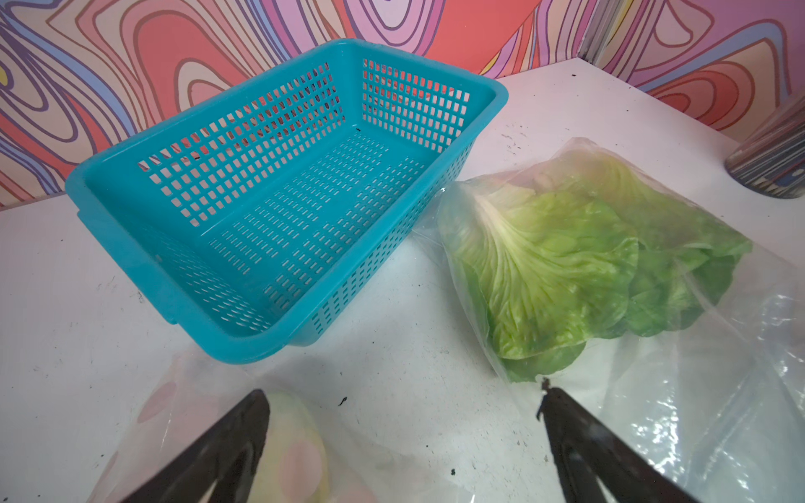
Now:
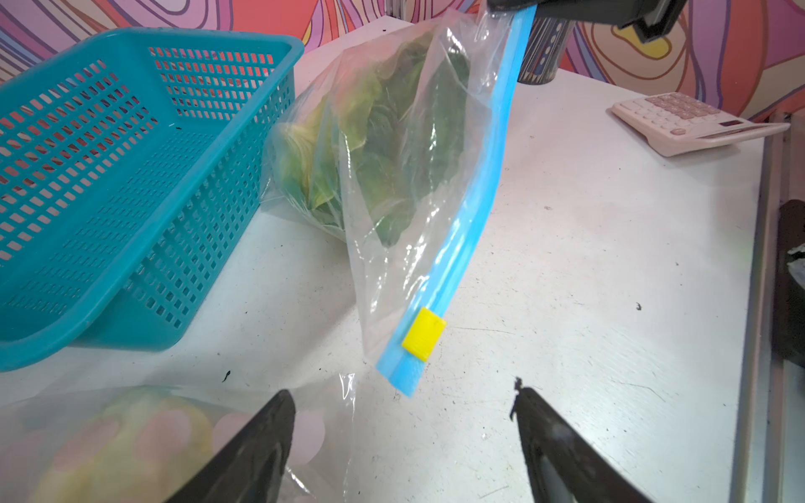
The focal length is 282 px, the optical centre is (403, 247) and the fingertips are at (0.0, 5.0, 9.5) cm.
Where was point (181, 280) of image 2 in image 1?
[338, 298]
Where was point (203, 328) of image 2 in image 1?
[335, 340]
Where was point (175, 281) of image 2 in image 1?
[335, 298]
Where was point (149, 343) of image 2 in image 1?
[300, 341]
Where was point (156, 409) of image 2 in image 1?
[297, 430]
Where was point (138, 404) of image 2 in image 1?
[285, 415]
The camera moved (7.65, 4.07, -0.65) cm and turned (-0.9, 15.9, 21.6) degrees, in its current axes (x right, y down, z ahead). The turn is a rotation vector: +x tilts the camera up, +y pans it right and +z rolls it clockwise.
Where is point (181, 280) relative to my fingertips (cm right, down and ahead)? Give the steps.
In image 1: (338, 298)
Lens distortion: small
With the camera's turn undone = (338, 298) rotated by (0.9, -15.9, -21.6) degrees = (276, 336)
Disparity in x = 276 - 181 = 95 px
Pixels from centre = 276 - 403 = -127 px
Depth = (focal length * move right - pixels from centre * move ahead) / disparity = (282 * 7.65 - (-127) * (-0.65)) / 95 = (2157.3 - 82.55) / 95 = 2074.75 / 95 = 21.8 cm
Right of the camera ≈ -17.2 cm
Down from the camera ≈ 2.4 cm
From the fingertips = (right, down, depth) - fingertips = (-17.2, 2.4, 21.8) - (0.0, 5.0, 9.5) = (-17.2, -2.6, 12.3) cm
Between the fingers? no
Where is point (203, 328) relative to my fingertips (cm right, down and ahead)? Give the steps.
In image 1: (335, 340)
Lens distortion: small
With the camera's turn undone = (335, 340) rotated by (0.9, -15.9, -21.6) degrees = (291, 379)
Disparity in x = 291 - 203 = 88 px
Pixels from centre = 291 - 403 = -112 px
Depth = (focal length * move right - pixels from centre * move ahead) / disparity = (282 * 7.65 - (-112) * (-0.65)) / 88 = (2157.3 - 72.8) / 88 = 2084.5 / 88 = 23.7 cm
Right of the camera ≈ -16.9 cm
Down from the camera ≈ 6.5 cm
From the fingertips = (right, down, depth) - fingertips = (-16.9, 6.5, 23.7) - (0.0, 5.0, 9.5) = (-16.9, 1.5, 14.2) cm
Between the fingers? no
